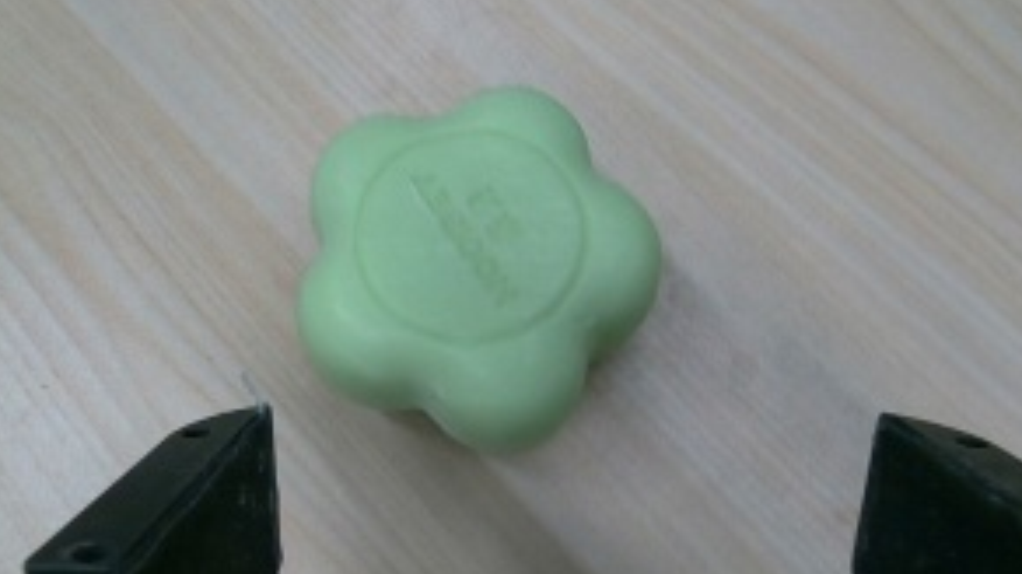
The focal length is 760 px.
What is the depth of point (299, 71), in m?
0.174
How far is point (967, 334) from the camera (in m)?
0.161
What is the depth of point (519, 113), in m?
0.135
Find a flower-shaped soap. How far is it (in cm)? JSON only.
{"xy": [481, 278], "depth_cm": 12.6}
